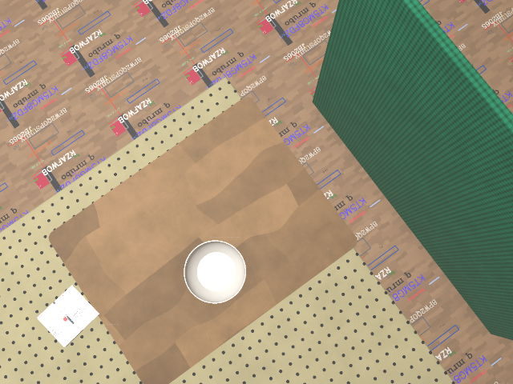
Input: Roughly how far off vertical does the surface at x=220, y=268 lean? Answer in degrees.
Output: 90
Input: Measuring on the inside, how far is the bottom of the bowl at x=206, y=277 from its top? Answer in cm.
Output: 2.8
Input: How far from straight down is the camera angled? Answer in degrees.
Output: 9
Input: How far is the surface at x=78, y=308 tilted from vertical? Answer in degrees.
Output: 82
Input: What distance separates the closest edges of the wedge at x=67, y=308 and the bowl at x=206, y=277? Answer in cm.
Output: 17.0
